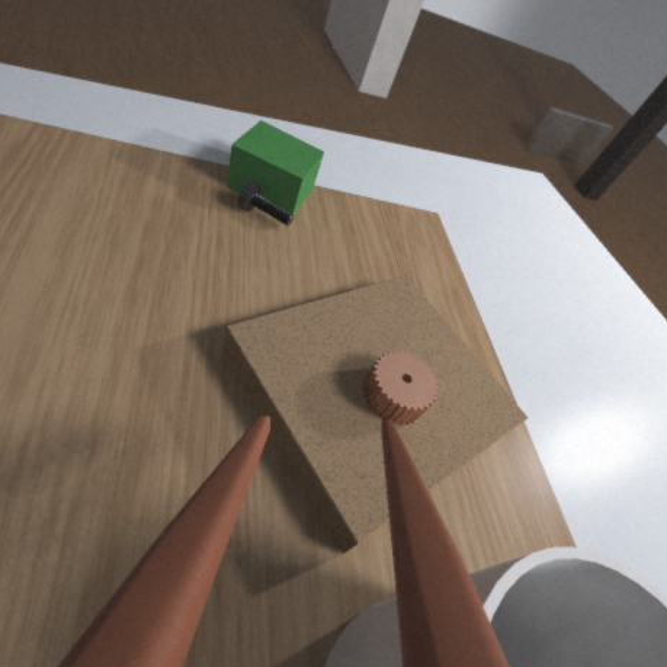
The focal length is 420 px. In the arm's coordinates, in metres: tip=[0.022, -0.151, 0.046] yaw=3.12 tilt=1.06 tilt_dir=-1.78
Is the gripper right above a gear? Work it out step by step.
Gear: at (400, 387)
Where the gripper would land if lowered straight down: (282, 491)
Gap right in the picture ≈ 0.050 m
Gap up in the picture ≈ 0.052 m
Picture right, in the arm's axes = (cos(yaw), sin(yaw)) = (cos(3.12), sin(3.12)) = (-1.000, 0.022)
Picture up, in the arm's axes = (-sin(yaw), cos(yaw)) = (-0.022, -1.000)
Move = gap right × picture right + gap up × picture up = 0.050 × (-1.000, 0.022) + 0.052 × (-0.022, -1.000) = (-0.051, -0.051) m
Goal = tip + move = (0.022, -0.151) + (-0.051, -0.051) = (-0.029, -0.202) m
Length of the move = √((-0.051)² + (-0.051)²) = 0.072 m
Lined up (within 0.02 m)? 0.072 ≥ 0.02, so no
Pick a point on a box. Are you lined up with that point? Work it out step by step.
Box: at (332, 411)
Where the gripper would land if lowered straight down: (282, 491)
Gap right in the picture ≈ 0.017 m
Gap up in the picture ≈ 0.039 m
Picture right, in the arm's axes = (cos(yaw), sin(yaw)) = (cos(3.12), sin(3.12)) = (-1.000, 0.022)
Picture up, in the arm's axes = (-sin(yaw), cos(yaw)) = (-0.022, -1.000)
Move = gap right × picture right + gap up × picture up = 0.017 × (-1.000, 0.022) + 0.039 × (-0.022, -1.000) = (-0.018, -0.039) m
Goal = tip + move = (0.022, -0.151) + (-0.018, -0.039) = (0.004, -0.190) m
Length of the move = √((-0.018)² + (-0.039)²) = 0.043 m
Lined up (within 0.02 m)? 0.043 ≥ 0.02, so no
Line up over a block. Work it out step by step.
Block: at (275, 166)
Where the gripper would land if lowered straight down: (282, 491)
Gap right in the picture ≈ -0.046 m
Gap up in the picture ≈ 0.236 m
Picture right, in the arm's axes = (cos(yaw), sin(yaw)) = (cos(3.12), sin(3.12)) = (-1.000, 0.022)
Picture up, in the arm's axes = (-sin(yaw), cos(yaw)) = (-0.022, -1.000)
Move = gap right × picture right + gap up × picture up = -0.046 × (-1.000, 0.022) + 0.236 × (-0.022, -1.000) = (0.041, -0.237) m
Goal = tip + move = (0.022, -0.151) + (0.041, -0.237) = (0.063, -0.388) m
Length of the move = √(0.041² + (-0.237)²) = 0.241 m
Lined up before moving (within 0.02 m)? 0.241 ≥ 0.02, so no
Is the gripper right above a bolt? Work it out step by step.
Bolt: at (253, 199)
Where the gripper would land if lowered straight down: (282, 491)
Gap right in the picture ≈ -0.056 m
Gap up in the picture ≈ 0.220 m
Picture right, in the arm's axes = (cos(yaw), sin(yaw)) = (cos(3.12), sin(3.12)) = (-1.000, 0.022)
Picture up, in the arm's axes = (-sin(yaw), cos(yaw)) = (-0.022, -1.000)
Move = gap right × picture right + gap up × picture up = -0.056 × (-1.000, 0.022) + 0.220 × (-0.022, -1.000) = (0.051, -0.221) m
Goal = tip + move = (0.022, -0.151) + (0.051, -0.221) = (0.073, -0.372) m
Length of the move = √(0.051² + (-0.221)²) = 0.227 m
Lined up (within 0.02 m)? 0.227 ≥ 0.02, so no
